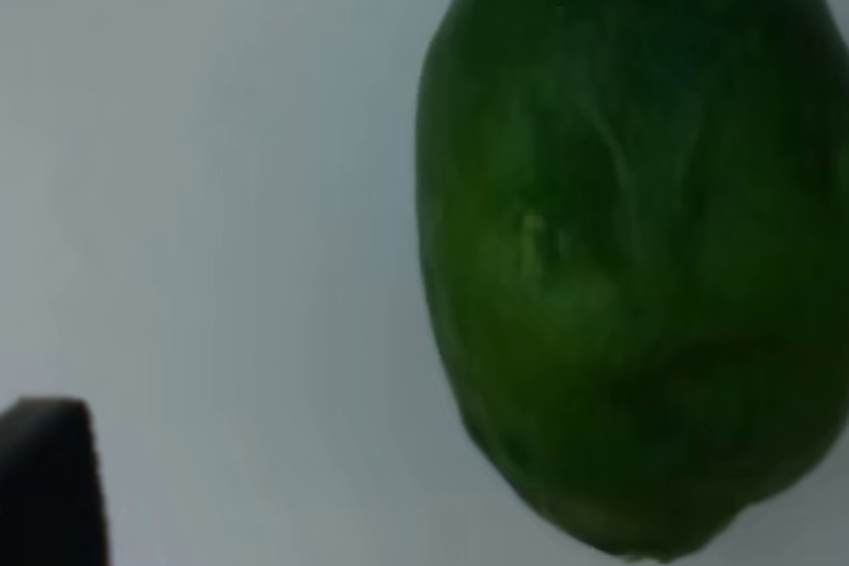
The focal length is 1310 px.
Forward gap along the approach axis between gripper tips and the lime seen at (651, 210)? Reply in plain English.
Moving straight along its axis, the tool tip reaches the level of the lime seen at (651, 210) after 1.2 inches.

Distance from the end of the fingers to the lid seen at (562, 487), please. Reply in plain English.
The camera can't see the lid from here.

